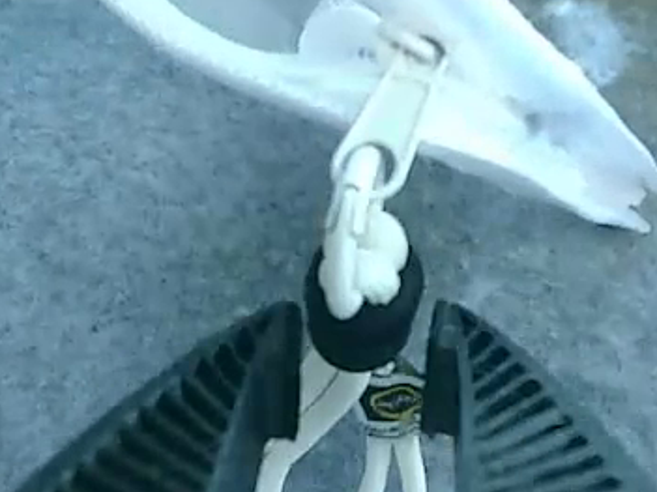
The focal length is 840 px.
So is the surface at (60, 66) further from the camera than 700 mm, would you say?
No

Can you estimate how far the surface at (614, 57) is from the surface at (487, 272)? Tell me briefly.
144 mm or so.

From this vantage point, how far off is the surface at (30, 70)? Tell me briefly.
Around 323 mm.

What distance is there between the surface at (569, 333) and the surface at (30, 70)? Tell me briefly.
Approximately 219 mm.

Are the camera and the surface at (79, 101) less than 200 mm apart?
No

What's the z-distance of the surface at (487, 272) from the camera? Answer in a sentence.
The camera is 273 mm from the surface at (487, 272).

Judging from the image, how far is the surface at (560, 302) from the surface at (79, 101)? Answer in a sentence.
My estimate is 186 mm.

